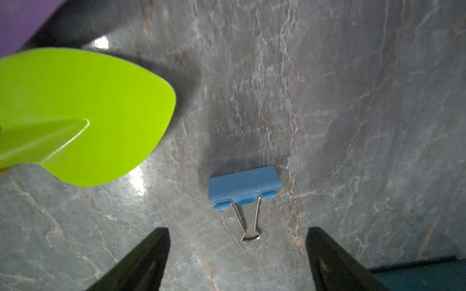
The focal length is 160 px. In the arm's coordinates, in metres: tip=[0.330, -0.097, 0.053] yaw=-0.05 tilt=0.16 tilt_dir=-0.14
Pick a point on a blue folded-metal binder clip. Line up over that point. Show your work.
Blue folded-metal binder clip: at (237, 188)
Going straight down, the gripper lands at: (229, 200)
Gap right in the picture ≈ 0.005 m
Gap up in the picture ≈ 0.010 m
Picture right, in the arm's axes = (cos(yaw), sin(yaw)) = (cos(-0.05), sin(-0.05)) = (0.999, -0.050)
Picture up, in the arm's axes = (-sin(yaw), cos(yaw)) = (0.050, 0.999)
Move = gap right * picture right + gap up * picture up = 0.005 * (0.999, -0.050) + 0.010 * (0.050, 0.999) = (0.005, 0.010) m
Goal = tip + move = (0.330, -0.097) + (0.005, 0.010) = (0.335, -0.087) m
Distance to move = sqrt(0.005^2 + 0.010^2) = 0.011 m
Lined up to begin with (within 0.02 m)? 0.011 < 0.02, so yes
